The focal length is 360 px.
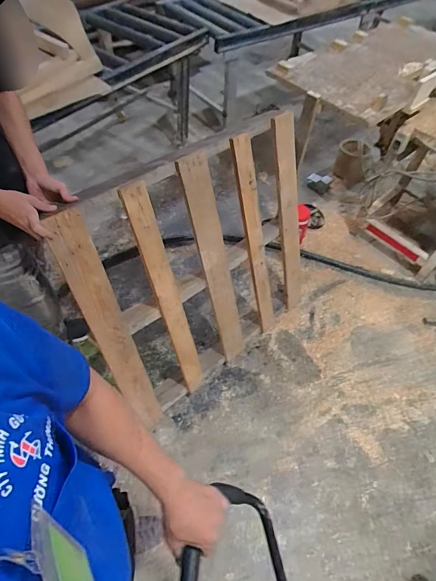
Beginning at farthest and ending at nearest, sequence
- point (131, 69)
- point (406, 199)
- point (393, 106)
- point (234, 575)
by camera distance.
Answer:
point (406, 199) → point (131, 69) → point (393, 106) → point (234, 575)

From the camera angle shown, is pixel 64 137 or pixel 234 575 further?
pixel 64 137

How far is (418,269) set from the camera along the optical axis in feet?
6.64

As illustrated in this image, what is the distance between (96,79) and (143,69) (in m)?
0.38

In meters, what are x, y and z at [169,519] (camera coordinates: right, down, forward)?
(-0.072, 0.339, 0.539)

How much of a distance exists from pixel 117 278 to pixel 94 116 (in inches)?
41.55

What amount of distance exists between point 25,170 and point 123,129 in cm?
183.4

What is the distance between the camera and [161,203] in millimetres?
2198

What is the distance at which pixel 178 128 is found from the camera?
95.89 inches

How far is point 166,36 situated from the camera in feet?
6.35

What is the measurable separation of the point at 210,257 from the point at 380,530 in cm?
116.3

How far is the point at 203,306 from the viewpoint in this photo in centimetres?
186.3

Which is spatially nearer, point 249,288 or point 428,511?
point 428,511

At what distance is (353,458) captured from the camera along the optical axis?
4.791ft

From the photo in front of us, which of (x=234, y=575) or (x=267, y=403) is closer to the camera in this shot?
(x=234, y=575)

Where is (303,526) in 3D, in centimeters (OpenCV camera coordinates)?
(30.8, 84.9, 131.0)

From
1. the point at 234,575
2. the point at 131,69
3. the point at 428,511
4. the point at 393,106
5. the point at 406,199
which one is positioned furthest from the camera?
the point at 406,199

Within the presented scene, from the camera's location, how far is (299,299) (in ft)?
6.14

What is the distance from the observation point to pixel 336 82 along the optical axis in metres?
1.65

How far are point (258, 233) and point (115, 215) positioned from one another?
3.277ft

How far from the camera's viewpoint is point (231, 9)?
2.11 meters

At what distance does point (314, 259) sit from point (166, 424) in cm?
121.2

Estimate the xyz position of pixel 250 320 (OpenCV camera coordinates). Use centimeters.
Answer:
(16.0, 14.9, 180.5)
